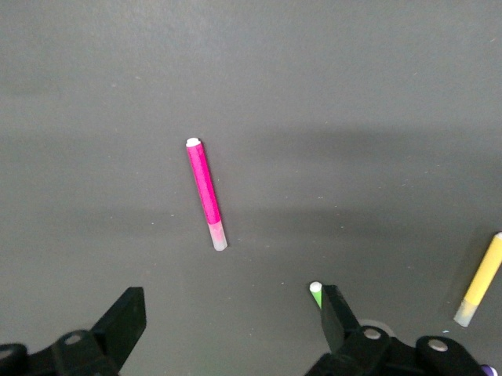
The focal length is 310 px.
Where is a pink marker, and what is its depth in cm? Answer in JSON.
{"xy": [194, 146], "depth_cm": 31.1}
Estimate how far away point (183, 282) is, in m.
0.389
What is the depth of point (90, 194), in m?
0.347
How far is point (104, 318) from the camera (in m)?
0.120
